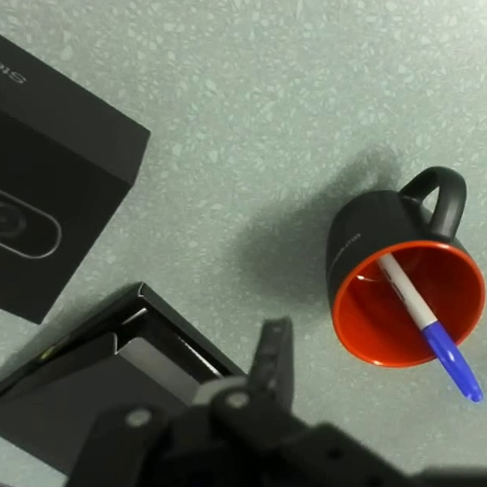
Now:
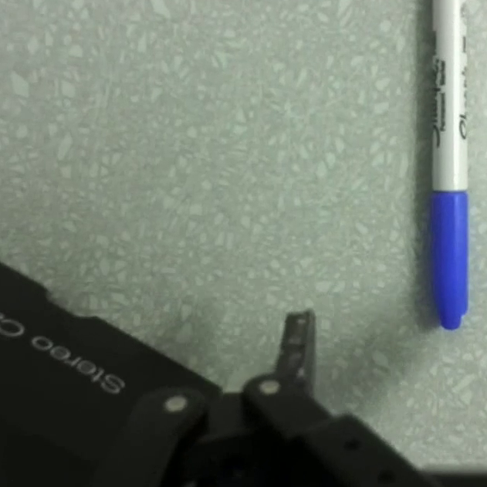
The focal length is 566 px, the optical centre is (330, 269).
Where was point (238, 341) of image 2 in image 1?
[107, 62]
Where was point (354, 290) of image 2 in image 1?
[192, 31]
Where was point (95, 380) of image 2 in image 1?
[4, 73]
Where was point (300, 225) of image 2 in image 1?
out of view
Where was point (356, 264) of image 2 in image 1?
[193, 11]
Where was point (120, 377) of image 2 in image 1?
[21, 75]
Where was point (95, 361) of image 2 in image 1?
[1, 61]
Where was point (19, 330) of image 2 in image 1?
out of view
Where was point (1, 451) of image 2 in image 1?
out of view
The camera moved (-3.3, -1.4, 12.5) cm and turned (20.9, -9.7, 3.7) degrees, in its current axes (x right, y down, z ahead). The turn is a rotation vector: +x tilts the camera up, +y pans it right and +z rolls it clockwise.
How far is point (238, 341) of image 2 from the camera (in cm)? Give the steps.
In image 1: (107, 62)
Lens distortion: small
Without the rotation = (107, 62) rotated by (-20.9, 9.7, -3.7) degrees = (216, 292)
Disparity in y = 292 - 341 = -49 px
Pixels from centre = 292 - 269 = 23 px
Depth = (focal length × move down - pixels from centre × move ahead) / disparity = (566 × (-1.4) - 23 × 12.5) / (-49) = (-792.4 - 287.5) / (-49) = -1079.9 / (-49) = 22.0 cm
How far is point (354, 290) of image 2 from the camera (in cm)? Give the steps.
In image 1: (192, 31)
Lens distortion: small
Without the rotation = (192, 31) rotated by (-20.9, 9.7, -3.7) degrees = (291, 259)
Disparity in x = 291 - 354 = -63 px
Pixels from centre = 291 - 330 = -39 px
Depth = (focal length × move right - pixels from centre × move ahead) / disparity = (566 × (-3.3) - (-39) × 12.5) / (-63) = (-1867.8 - (-487.5)) / (-63) = -1380.3 / (-63) = 21.9 cm
